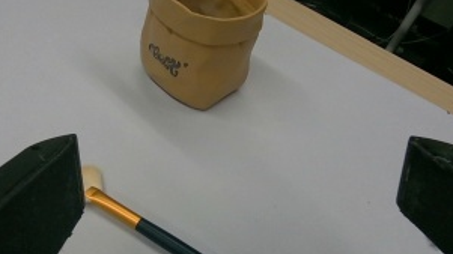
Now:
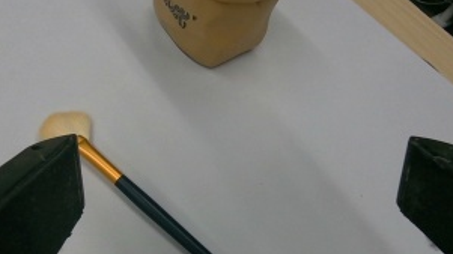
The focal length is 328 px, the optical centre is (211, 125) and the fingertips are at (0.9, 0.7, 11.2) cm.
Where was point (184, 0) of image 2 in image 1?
[174, 51]
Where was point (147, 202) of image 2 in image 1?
[170, 239]
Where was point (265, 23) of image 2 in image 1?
[247, 62]
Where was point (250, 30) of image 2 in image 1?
[236, 70]
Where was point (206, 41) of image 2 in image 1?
[198, 84]
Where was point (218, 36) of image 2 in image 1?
[209, 78]
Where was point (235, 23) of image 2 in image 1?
[223, 64]
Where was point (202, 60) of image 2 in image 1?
[195, 104]
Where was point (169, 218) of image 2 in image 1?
[195, 252]
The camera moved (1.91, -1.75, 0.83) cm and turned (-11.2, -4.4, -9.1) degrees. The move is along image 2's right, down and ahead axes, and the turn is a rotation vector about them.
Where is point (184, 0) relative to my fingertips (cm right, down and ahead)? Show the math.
Same point in image 1: (174, 51)
Lens distortion: small
Without the rotation = (174, 51) rotated by (11.2, 4.4, 9.1) degrees = (216, -23)
Parallax in x = 216 - 184 = 32 px
Pixels from centre = 216 - 211 = 5 px
Depth = (focal length · move right - pixels from centre · move ahead) / parallax = (328 · 1.91 - 5 · 0.83) / 32 = (626.48 - 4.15) / 32 = 622.33 / 32 = 19.4 cm
Right of the camera = (x - centre x) · depth / focal length = (184 - 211) · 19.4 / 328 = -1.6 cm
Down from the camera = (y - centre y) · depth / focal length = (0 - 125) · 19.4 / 328 = -7.4 cm
Offset = (right, down, depth) - fingertips = (-1.6, -7.4, 19.4) - (0.9, 0.7, 11.2) = (-2.5, -8.1, 8.2) cm
Between the fingers? no
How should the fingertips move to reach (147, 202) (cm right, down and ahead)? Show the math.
Same point in image 1: (170, 239)
Lens distortion: small
Without the rotation = (170, 239) rotated by (11.2, 4.4, 9.1) degrees = (185, 165)
Parallax in x = 185 - 147 = 38 px
Pixels from centre = 185 - 211 = -26 px
Depth = (focal length · move right - pixels from centre · move ahead) / parallax = (328 · 1.91 - (-26) · 0.83) / 38 = (626.48 - (-21.58)) / 38 = 648.06 / 38 = 17.1 cm
Right of the camera = (x - centre x) · depth / focal length = (147 - 211) · 17.1 / 328 = -3.3 cm
Down from the camera = (y - centre y) · depth / focal length = (202 - 125) · 17.1 / 328 = 4.0 cm
Offset = (right, down, depth) - fingertips = (-3.3, 4.0, 17.1) - (0.9, 0.7, 11.2) = (-4.2, 3.3, 5.9) cm
Between the fingers? no
